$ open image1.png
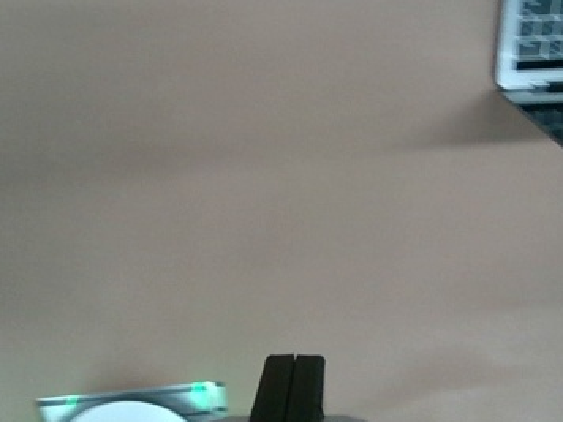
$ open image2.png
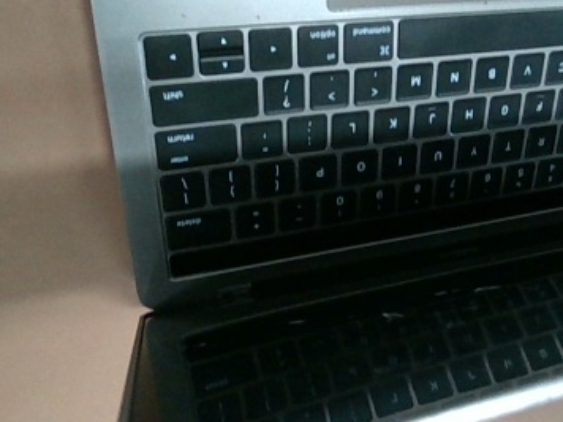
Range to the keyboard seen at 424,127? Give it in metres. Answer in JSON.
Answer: {"value_m": 0.265}
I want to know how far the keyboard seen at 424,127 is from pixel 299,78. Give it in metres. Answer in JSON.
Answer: {"value_m": 0.064}
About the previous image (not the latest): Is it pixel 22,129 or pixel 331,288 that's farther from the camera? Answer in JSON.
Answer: {"value": "pixel 331,288"}
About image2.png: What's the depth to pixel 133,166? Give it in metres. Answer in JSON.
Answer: {"value_m": 0.241}
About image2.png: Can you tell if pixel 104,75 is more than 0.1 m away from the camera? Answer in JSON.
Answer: {"value": true}
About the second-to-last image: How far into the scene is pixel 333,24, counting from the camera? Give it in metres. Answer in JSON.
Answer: {"value_m": 0.510}
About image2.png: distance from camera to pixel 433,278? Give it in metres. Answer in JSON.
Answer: {"value_m": 0.288}
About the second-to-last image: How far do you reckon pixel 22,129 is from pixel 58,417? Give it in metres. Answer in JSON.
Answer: {"value_m": 0.338}
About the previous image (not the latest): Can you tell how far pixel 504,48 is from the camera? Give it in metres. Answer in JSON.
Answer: {"value_m": 0.522}
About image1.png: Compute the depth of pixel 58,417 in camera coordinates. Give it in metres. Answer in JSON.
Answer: {"value_m": 0.709}
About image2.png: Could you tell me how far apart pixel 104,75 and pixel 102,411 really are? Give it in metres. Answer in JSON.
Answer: {"value_m": 0.164}
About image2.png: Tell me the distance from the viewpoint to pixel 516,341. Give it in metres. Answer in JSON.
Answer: {"value_m": 0.233}
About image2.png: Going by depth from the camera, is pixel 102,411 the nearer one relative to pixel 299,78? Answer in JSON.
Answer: {"value": false}
